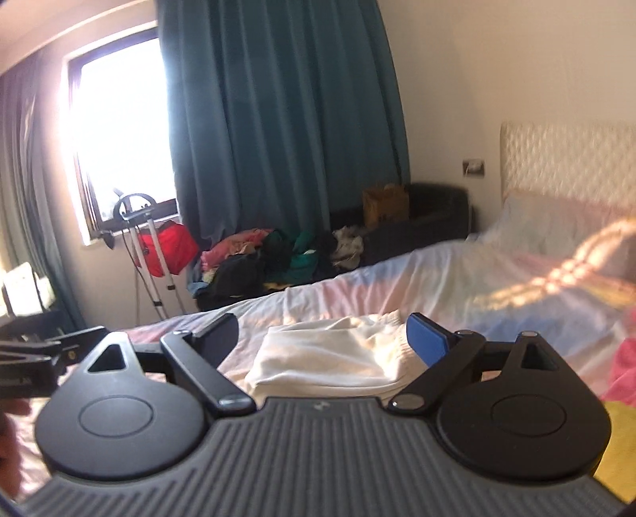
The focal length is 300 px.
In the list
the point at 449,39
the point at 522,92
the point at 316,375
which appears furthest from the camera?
the point at 449,39

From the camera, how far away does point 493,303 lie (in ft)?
2.152

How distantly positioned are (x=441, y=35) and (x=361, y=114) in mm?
783

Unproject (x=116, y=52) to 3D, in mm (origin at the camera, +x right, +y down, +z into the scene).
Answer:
(-1583, -1525, 1429)

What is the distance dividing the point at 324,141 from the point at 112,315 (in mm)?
2038

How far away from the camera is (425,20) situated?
129.3 centimetres

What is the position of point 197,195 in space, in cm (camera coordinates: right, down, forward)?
(-80.1, -35.8, 172.6)

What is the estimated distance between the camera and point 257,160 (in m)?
1.782

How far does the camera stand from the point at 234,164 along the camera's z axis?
1.754m

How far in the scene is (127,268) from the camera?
1.800 meters

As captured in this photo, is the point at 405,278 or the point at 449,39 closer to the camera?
the point at 405,278

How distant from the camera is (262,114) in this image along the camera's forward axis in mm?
1705

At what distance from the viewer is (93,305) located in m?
1.765

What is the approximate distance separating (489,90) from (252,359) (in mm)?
1500

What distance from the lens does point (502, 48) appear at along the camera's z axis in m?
0.945

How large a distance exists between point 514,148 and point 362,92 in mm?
1118

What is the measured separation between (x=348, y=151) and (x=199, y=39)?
4.295 ft

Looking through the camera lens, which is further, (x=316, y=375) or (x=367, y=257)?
(x=367, y=257)

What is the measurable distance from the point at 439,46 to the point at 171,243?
74.61 inches

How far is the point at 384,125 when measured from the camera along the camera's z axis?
1897 mm

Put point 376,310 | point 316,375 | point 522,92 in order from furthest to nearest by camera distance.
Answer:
1. point 522,92
2. point 376,310
3. point 316,375

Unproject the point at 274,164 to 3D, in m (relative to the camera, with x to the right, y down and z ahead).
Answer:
(-0.317, -0.563, 1.816)

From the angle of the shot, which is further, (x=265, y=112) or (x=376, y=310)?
(x=265, y=112)
